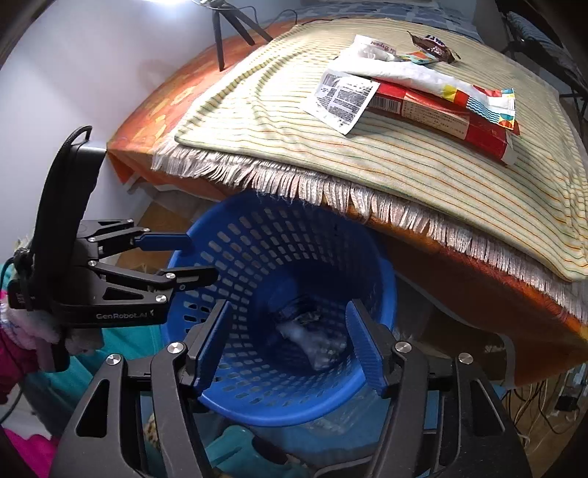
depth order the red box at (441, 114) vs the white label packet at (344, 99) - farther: the white label packet
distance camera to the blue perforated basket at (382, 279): 17.2 cm
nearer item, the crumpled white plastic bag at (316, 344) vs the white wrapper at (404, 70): the white wrapper
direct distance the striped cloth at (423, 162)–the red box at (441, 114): 5.1 cm
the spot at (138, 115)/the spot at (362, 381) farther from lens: the spot at (138, 115)
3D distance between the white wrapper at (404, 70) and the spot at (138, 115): 68.0 cm
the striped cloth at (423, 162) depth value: 14.0 cm
